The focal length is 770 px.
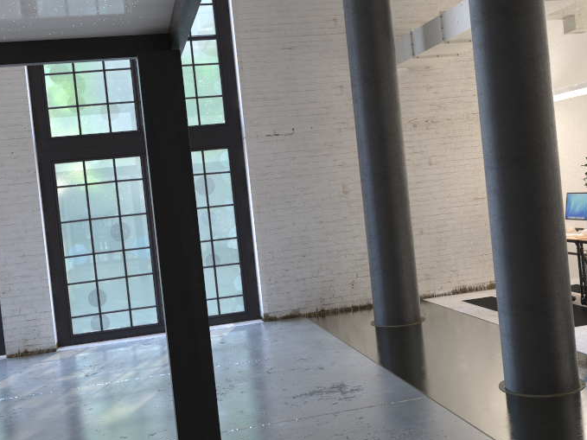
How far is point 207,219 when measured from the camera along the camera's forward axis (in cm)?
967

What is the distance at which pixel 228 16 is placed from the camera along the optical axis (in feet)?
31.5

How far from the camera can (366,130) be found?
8.37 meters

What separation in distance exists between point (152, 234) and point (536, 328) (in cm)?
541

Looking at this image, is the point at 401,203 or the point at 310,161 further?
the point at 310,161

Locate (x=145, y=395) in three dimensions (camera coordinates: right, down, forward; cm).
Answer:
(-125, 149, 656)

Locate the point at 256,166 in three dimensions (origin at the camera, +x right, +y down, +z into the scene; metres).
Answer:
(-0.46, -0.66, 9.46)

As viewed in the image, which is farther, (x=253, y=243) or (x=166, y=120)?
(x=253, y=243)

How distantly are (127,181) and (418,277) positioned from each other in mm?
3896

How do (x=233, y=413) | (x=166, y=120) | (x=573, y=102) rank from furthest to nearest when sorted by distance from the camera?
(x=573, y=102)
(x=233, y=413)
(x=166, y=120)

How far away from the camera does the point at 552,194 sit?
17.6 feet

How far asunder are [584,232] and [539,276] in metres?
3.68

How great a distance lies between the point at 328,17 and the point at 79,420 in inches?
230

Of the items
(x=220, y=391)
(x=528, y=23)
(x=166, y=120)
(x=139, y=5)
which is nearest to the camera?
(x=139, y=5)

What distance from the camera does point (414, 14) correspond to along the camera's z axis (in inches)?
388

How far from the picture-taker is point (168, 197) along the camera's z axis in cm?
285

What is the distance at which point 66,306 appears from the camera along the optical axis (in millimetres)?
9278

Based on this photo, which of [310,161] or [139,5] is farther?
[310,161]

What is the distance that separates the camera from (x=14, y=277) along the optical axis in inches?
350

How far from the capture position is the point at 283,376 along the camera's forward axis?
6707mm

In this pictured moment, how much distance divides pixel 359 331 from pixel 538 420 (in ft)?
11.6

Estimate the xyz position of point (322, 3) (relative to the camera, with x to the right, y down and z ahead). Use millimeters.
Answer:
(370, -2730, 9589)

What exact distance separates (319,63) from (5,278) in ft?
14.9
